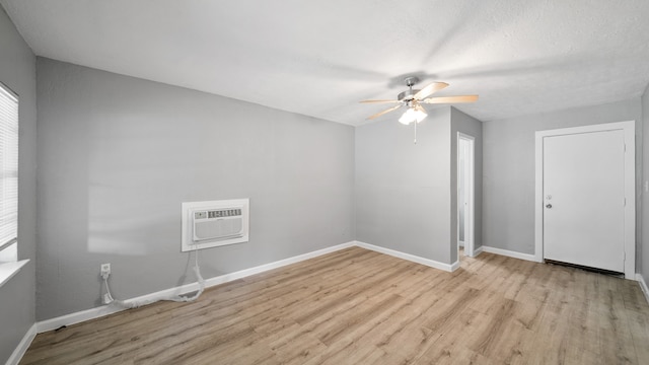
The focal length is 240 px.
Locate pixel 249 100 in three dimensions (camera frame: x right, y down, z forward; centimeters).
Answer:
(-98, -107, 316)

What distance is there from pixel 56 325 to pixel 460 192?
542cm

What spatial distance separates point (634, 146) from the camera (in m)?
3.04

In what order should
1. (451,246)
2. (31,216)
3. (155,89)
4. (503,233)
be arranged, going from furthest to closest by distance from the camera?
(503,233) > (451,246) > (155,89) > (31,216)

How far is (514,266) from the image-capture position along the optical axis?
3.53 metres

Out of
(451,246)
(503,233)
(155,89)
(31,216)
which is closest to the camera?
(31,216)

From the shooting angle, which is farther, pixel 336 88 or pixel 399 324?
pixel 336 88

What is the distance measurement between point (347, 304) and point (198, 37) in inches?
106

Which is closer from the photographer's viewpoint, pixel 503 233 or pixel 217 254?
pixel 217 254

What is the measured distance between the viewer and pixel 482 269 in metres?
3.43

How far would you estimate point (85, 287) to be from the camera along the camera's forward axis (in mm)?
2184

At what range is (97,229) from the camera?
2238mm

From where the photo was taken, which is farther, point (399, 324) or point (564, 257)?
point (564, 257)

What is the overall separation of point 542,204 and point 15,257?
5836mm

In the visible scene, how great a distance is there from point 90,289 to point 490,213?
5404 millimetres

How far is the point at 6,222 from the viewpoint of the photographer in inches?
62.7

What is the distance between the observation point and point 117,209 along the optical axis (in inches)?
91.6

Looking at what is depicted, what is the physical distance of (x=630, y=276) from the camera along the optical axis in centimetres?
303

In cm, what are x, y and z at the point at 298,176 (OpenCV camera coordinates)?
(-40, -9, 377)

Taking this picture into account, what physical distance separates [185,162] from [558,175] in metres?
5.08

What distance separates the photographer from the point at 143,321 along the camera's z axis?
217cm

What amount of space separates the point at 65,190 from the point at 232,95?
1826 mm

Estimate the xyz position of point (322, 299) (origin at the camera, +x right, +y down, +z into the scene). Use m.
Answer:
(-0.02, 1.26, 2.59)
